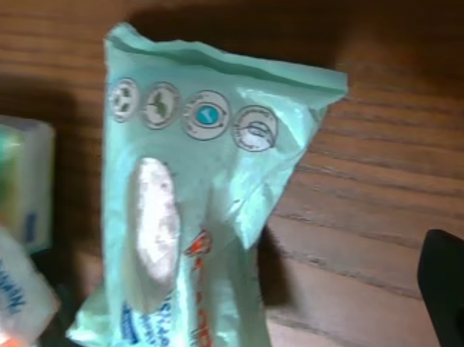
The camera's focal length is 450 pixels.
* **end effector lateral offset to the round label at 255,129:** 0.022 m to the right
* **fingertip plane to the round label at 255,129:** 0.042 m
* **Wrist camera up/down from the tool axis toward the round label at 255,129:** up
